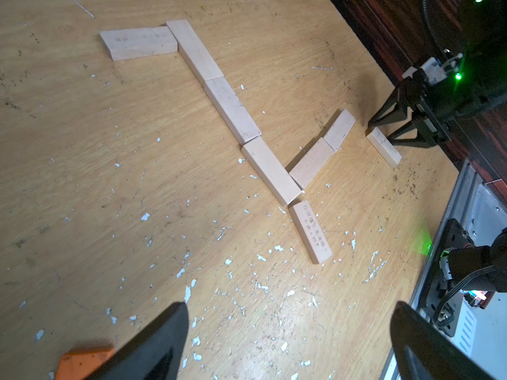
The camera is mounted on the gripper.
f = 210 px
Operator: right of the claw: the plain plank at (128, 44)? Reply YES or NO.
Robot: NO
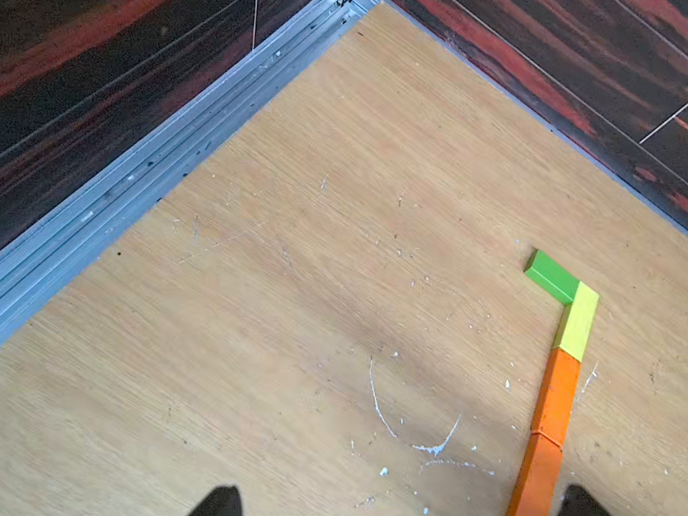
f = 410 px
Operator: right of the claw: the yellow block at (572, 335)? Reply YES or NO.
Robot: YES
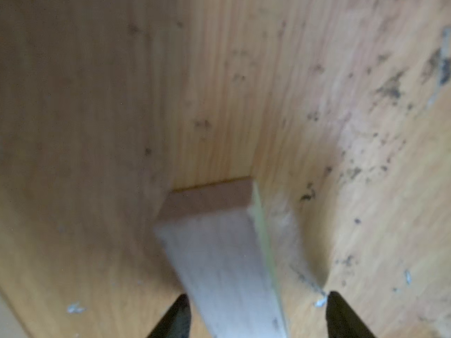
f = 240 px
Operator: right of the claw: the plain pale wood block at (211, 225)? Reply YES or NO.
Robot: NO
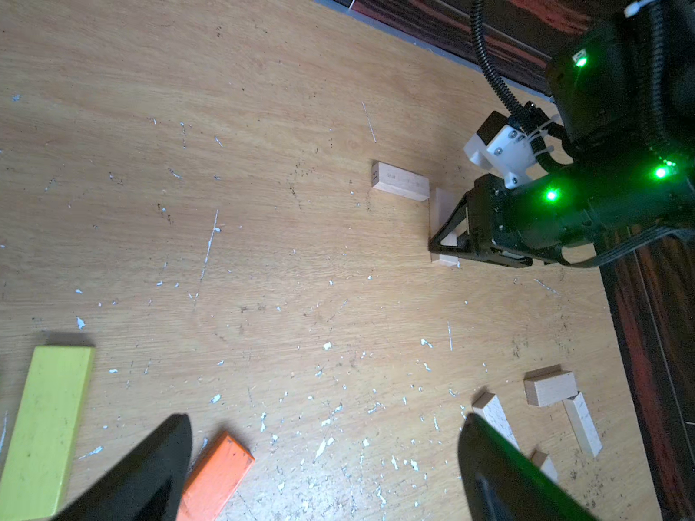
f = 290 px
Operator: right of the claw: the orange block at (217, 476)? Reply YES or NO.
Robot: NO
